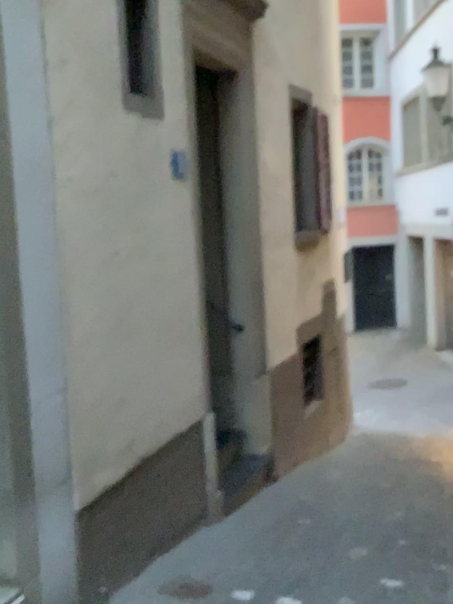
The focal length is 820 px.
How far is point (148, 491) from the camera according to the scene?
14.1ft

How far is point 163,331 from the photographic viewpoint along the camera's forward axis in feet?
14.8

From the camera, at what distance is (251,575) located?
411 cm

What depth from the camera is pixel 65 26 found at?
3.44m

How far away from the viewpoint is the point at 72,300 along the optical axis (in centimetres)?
350

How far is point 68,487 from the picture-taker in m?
3.44

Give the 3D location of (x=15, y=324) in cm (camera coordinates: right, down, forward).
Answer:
(-81, 8, 315)

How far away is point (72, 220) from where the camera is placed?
3500 millimetres

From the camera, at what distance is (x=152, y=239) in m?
4.34

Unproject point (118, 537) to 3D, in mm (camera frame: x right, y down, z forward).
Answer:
(-512, 1111, 3939)

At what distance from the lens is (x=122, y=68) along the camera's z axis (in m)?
3.99
